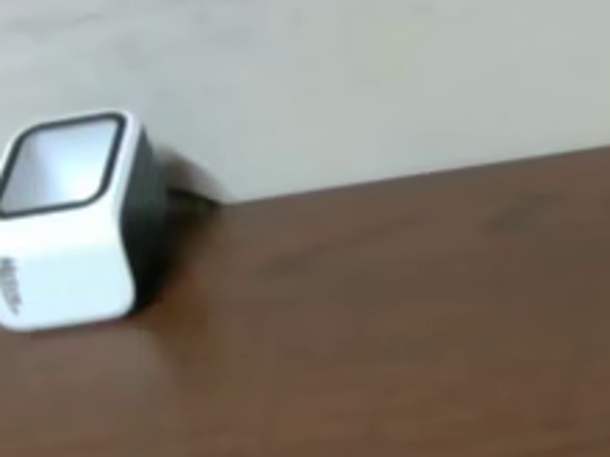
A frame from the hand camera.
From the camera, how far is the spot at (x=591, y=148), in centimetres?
Close to 57.3 cm.
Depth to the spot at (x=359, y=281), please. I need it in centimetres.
The depth is 49.8 cm.
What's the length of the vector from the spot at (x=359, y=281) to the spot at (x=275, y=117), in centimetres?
roughly 15.5 cm
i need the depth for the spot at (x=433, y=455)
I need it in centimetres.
I'd say 35.4 cm.
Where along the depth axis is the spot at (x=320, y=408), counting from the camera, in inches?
Maybe 15.8 in.
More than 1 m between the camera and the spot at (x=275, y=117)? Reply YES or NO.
NO
